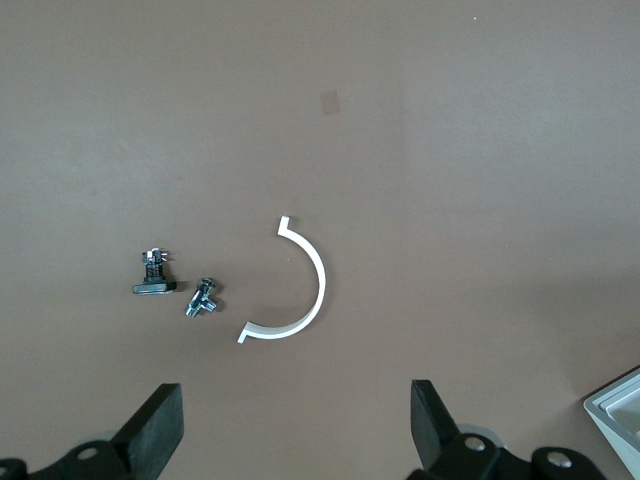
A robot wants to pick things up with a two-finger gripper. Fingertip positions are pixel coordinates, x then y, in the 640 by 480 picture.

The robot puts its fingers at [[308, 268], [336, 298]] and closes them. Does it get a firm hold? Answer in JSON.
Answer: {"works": false, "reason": "slips"}

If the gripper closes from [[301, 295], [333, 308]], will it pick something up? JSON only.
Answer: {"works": true}

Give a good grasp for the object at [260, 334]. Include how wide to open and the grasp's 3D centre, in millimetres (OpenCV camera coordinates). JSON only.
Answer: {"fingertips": [[309, 296], [328, 303]], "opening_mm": 28, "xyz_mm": [-6, 80, 556]}

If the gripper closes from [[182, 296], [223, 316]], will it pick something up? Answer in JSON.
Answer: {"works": true}

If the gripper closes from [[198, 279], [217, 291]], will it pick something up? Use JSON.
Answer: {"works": true}

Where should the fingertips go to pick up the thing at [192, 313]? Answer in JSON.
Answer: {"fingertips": [[189, 291], [223, 309]]}

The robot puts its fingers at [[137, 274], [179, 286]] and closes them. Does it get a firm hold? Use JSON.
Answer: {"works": true}

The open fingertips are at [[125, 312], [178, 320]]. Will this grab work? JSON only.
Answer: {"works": false, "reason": "misses"}

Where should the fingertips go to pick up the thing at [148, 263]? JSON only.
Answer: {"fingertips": [[131, 277], [177, 267]]}

